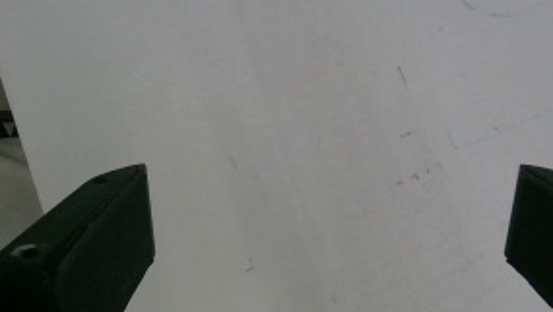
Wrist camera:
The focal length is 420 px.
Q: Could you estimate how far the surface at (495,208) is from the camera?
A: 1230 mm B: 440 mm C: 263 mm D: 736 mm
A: C
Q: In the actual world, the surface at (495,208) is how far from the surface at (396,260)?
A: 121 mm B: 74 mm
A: B
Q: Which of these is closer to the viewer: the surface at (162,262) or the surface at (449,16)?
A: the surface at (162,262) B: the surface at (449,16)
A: A
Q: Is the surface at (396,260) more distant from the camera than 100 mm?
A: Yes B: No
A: A
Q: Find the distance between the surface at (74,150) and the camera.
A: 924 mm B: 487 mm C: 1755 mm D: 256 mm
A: D
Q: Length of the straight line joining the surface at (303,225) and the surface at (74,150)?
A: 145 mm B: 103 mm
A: A
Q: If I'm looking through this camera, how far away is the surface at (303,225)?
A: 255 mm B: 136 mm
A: A
